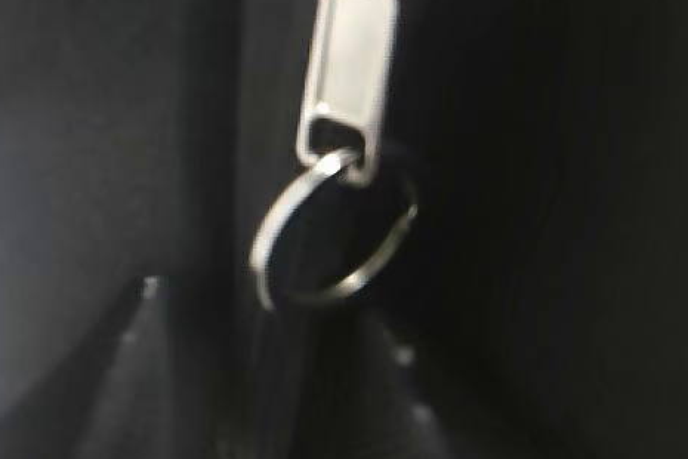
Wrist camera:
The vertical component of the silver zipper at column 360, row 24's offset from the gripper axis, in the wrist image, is 0.05 meters up.
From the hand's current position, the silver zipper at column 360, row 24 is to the right.
